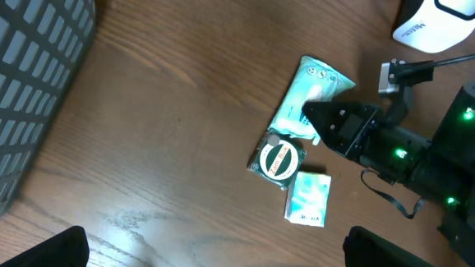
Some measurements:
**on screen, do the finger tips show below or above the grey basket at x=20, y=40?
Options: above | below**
below

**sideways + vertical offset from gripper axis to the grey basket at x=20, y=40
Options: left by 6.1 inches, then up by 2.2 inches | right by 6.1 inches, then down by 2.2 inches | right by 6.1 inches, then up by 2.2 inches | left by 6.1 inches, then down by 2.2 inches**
left by 6.1 inches, then up by 2.2 inches

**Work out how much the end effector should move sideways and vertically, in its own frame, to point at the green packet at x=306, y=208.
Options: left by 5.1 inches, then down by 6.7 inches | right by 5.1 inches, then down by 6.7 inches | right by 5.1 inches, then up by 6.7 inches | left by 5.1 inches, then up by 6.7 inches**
right by 5.1 inches, then down by 6.7 inches

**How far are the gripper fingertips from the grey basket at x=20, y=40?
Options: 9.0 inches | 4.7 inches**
9.0 inches

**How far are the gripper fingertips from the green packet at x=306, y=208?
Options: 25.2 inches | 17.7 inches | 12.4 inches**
12.4 inches

